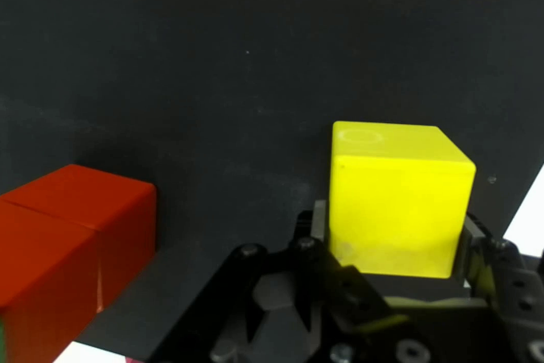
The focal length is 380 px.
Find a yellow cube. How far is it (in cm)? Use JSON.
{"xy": [401, 213], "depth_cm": 14.2}
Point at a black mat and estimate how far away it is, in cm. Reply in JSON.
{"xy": [221, 69], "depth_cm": 18.9}
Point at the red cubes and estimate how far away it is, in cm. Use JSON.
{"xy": [76, 198], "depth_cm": 17.8}
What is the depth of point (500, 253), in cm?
12.2
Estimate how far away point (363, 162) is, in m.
0.136
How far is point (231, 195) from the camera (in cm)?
21.9
